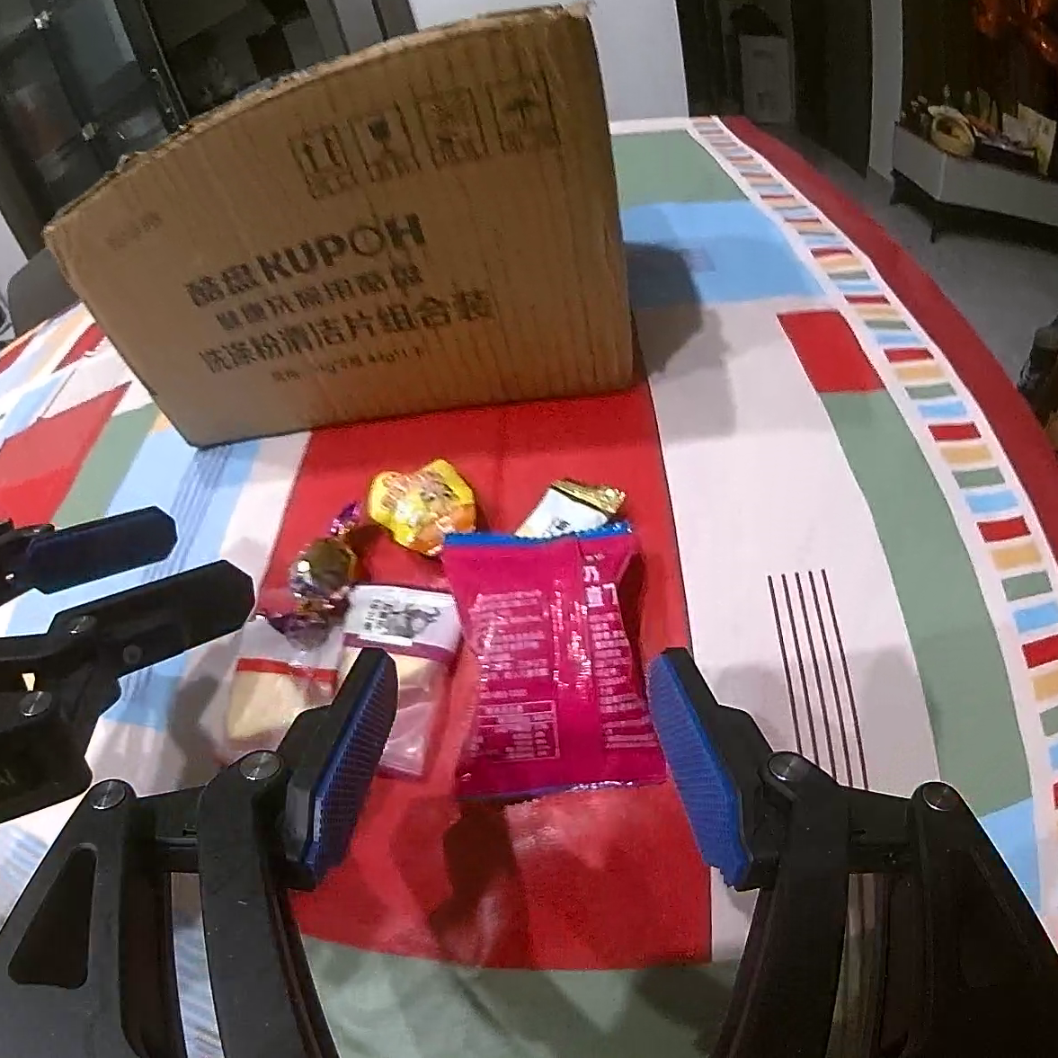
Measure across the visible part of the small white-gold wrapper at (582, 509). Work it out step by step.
Real span: about 2.9 cm
Endpoints: (533, 509), (622, 509)
Apparent span = 622 - 533 = 89 px
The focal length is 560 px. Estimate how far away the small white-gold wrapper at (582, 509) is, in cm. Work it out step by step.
Depth = focal length * real span / apparent span = 560 * 2.9 / 89 = 18.2 cm
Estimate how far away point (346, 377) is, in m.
0.218
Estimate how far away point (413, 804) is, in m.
0.140
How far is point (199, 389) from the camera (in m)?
0.225
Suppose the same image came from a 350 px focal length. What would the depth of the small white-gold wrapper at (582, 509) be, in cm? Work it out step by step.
Depth = focal length * real span / apparent span = 350 * 2.9 / 89 = 11.4 cm
